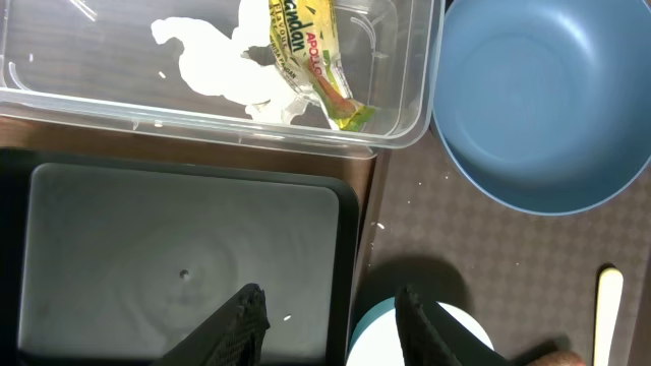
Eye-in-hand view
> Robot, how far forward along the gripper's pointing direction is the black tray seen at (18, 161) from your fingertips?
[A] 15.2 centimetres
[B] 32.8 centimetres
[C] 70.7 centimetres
A
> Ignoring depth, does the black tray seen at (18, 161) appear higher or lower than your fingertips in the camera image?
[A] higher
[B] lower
A
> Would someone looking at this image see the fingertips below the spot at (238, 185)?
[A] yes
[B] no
A
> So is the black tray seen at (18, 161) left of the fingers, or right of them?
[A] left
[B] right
A
